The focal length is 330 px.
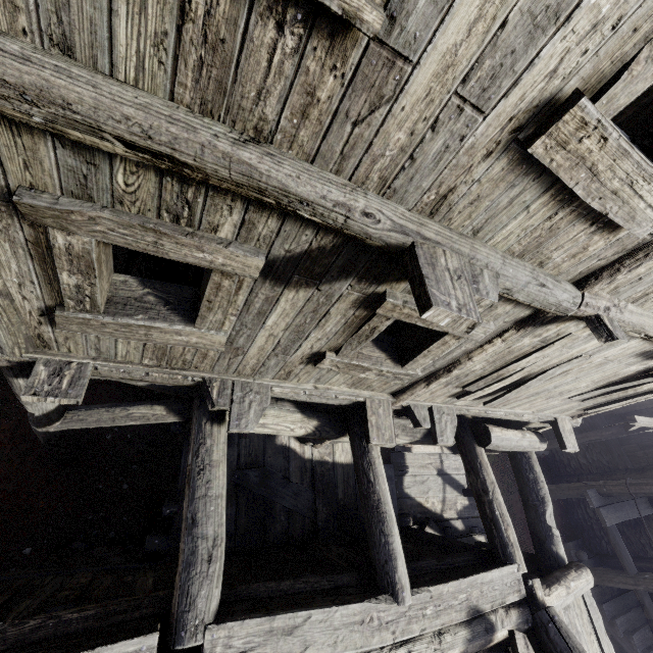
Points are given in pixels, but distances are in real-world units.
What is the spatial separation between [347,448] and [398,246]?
6.33 metres

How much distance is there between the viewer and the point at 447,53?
4.68 feet

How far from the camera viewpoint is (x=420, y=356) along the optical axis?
3.79m

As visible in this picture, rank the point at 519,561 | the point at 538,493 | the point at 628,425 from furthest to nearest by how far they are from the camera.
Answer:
the point at 628,425 > the point at 538,493 > the point at 519,561

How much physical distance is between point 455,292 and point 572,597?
631 centimetres

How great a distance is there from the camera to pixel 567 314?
9.96ft

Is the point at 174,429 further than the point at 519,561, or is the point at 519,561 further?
the point at 174,429

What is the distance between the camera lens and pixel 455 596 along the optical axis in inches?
158

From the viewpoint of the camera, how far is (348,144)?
1718 mm

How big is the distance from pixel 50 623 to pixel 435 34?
4824 millimetres

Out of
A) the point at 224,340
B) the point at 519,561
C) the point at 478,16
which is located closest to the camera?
the point at 478,16

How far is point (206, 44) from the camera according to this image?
4.39 feet

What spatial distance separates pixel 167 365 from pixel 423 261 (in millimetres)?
2944

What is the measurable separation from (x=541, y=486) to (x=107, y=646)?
7476 millimetres

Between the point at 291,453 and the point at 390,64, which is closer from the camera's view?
the point at 390,64

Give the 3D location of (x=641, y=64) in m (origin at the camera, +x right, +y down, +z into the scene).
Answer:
(1.44, -1.20, 1.50)

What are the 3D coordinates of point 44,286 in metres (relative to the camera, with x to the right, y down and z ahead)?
(-2.08, -0.30, 2.41)

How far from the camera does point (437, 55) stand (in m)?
1.43

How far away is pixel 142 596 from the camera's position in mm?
3129

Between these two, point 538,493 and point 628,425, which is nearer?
point 538,493

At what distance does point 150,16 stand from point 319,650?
15.4 ft

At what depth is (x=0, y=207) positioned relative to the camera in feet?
6.04

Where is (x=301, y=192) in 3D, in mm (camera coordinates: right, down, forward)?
(-136, -732, 1782)
